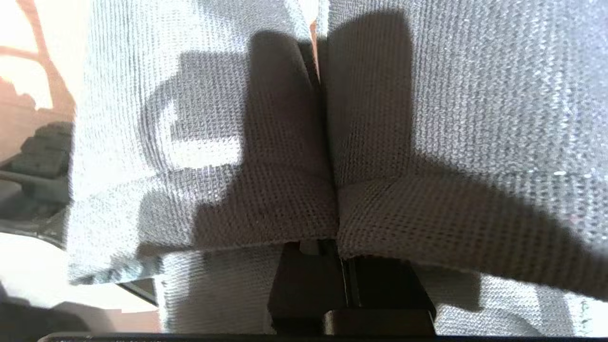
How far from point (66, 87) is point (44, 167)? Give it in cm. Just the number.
16.3
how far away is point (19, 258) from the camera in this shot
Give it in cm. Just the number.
26.2
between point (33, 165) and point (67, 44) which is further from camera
point (67, 44)
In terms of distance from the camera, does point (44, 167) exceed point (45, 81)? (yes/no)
no
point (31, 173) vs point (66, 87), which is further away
point (66, 87)
